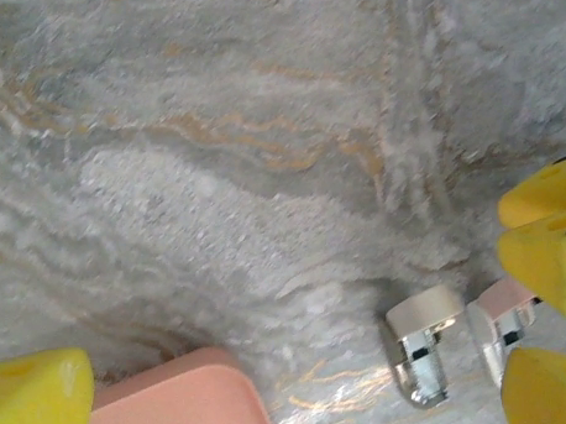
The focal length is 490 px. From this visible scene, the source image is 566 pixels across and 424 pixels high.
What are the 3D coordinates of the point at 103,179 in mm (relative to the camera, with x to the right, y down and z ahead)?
(-95, -17, 256)

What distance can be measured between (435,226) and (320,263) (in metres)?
0.074

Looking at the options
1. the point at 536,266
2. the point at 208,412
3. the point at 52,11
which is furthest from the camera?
the point at 208,412

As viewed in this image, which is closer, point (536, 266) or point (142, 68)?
point (536, 266)

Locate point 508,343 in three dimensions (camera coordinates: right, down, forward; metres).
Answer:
(0.133, 0.077, 0.286)

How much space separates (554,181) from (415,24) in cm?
12.0

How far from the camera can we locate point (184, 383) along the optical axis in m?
0.270

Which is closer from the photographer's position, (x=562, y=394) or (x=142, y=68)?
(x=562, y=394)

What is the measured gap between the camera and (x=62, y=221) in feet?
0.834

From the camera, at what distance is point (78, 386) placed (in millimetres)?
90

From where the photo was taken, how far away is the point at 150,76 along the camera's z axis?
25.5cm

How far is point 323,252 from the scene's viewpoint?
0.280 meters

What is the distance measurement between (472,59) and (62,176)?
243 mm

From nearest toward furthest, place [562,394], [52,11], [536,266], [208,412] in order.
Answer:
[562,394] → [536,266] → [52,11] → [208,412]

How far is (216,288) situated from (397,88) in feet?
0.506

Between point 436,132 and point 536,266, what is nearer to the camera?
point 536,266

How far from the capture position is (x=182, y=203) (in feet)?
0.866

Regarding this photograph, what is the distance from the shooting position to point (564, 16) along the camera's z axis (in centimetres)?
29.4

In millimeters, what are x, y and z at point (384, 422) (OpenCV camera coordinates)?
(62, 127, 296)

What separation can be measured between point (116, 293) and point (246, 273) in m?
0.070

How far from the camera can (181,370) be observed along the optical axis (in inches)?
9.43

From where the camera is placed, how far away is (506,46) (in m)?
0.289

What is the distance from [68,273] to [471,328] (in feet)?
0.777
